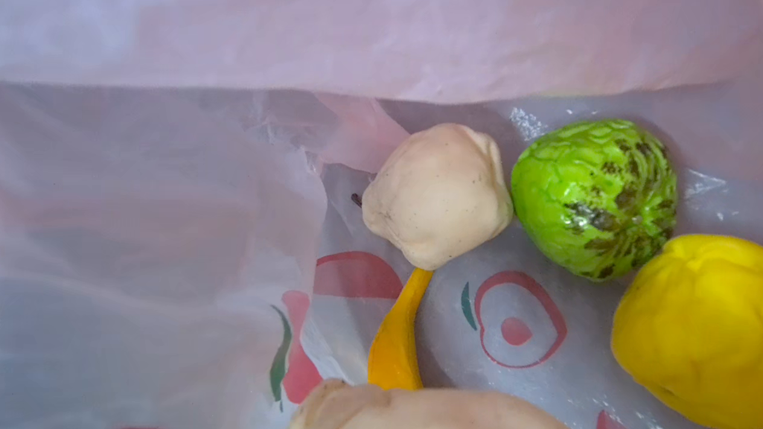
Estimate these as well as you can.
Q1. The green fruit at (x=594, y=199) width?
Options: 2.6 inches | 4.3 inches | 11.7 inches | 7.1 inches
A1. 2.6 inches

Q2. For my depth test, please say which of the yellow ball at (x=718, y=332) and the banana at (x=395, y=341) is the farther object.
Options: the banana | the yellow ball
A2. the banana

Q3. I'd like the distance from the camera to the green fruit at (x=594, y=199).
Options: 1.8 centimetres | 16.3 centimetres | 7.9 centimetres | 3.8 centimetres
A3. 16.3 centimetres

